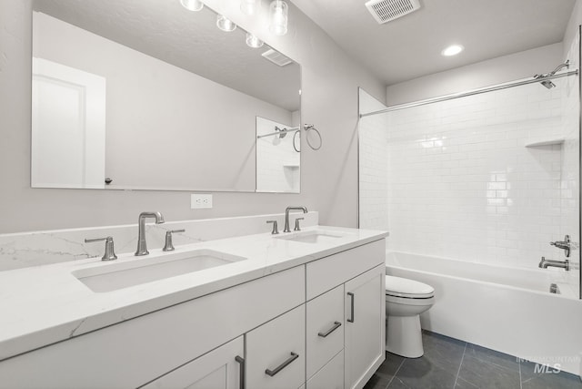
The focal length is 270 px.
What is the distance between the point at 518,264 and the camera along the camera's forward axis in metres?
2.57

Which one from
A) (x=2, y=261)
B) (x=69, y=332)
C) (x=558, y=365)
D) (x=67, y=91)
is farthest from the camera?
(x=558, y=365)

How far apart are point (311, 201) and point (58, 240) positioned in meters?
1.55

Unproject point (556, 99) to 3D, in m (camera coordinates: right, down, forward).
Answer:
(2.39, -0.85, 2.42)

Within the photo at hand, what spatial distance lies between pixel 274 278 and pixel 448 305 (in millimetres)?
1933

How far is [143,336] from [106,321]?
10cm

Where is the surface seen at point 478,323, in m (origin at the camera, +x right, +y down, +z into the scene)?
(1.44, 0.99, 2.06)

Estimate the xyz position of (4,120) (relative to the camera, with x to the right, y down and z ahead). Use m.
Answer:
(-0.94, -0.24, 0.89)

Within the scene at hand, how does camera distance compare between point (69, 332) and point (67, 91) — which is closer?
point (69, 332)

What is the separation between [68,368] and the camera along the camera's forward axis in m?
0.51

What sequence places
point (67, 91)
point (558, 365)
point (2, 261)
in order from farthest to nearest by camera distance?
point (558, 365) → point (67, 91) → point (2, 261)

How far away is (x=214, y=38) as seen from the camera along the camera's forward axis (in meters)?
1.50

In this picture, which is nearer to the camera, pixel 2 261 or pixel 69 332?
pixel 69 332

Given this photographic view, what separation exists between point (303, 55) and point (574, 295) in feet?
8.18

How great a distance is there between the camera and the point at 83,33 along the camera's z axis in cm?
105

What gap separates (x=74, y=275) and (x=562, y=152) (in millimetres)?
3439

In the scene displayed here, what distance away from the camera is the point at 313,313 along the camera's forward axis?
1120 mm

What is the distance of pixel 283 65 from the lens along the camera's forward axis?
1894mm

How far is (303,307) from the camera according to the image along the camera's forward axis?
107 cm

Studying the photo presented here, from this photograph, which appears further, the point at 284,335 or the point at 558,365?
the point at 558,365

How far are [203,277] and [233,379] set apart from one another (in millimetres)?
315

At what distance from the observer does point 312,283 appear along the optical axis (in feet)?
3.67

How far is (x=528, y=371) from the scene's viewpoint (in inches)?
69.1
